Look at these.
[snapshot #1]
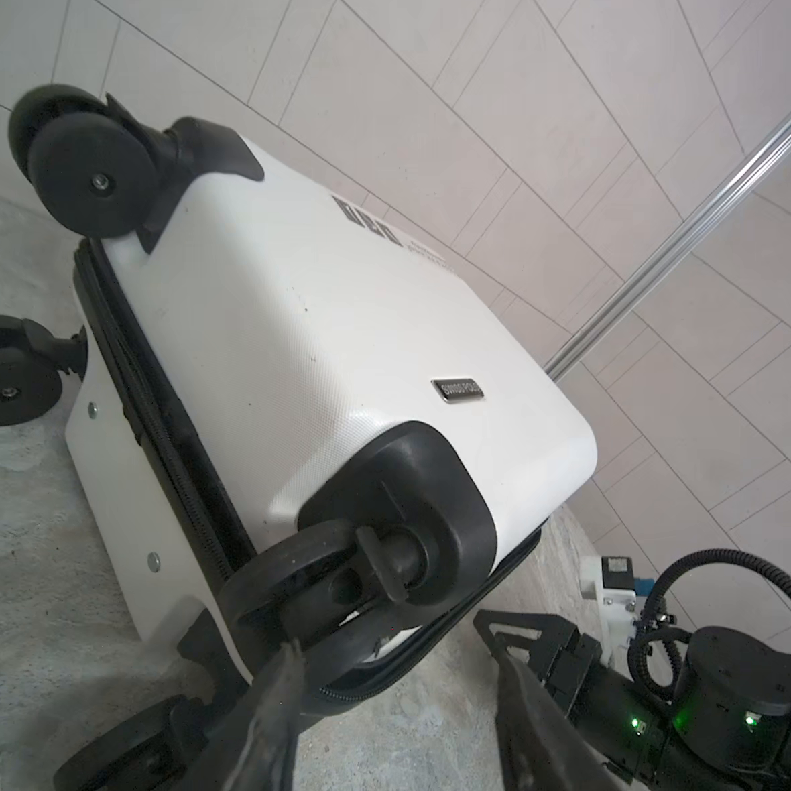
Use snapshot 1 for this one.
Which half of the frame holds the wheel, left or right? Left
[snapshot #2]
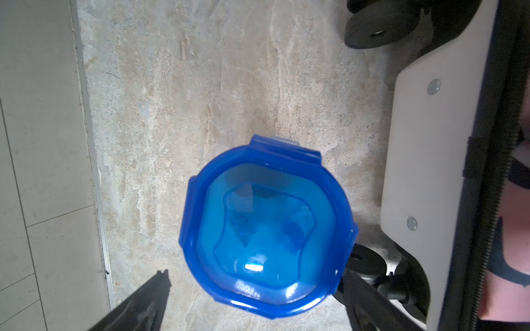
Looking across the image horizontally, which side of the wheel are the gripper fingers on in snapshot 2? Left
